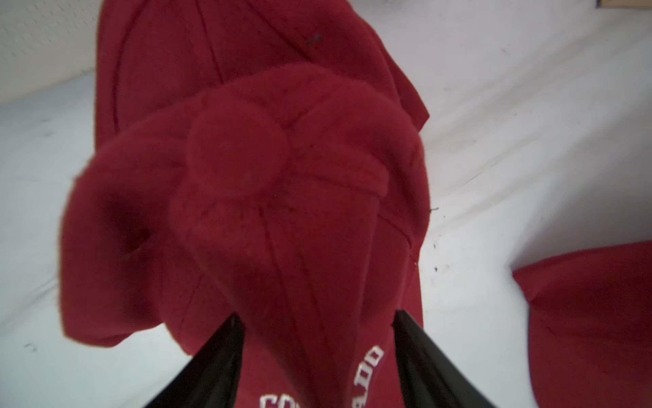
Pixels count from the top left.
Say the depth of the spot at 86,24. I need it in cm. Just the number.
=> 11.7
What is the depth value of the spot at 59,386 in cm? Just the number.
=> 15.8
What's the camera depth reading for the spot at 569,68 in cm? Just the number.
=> 17.3
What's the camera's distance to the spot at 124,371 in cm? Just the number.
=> 16.2
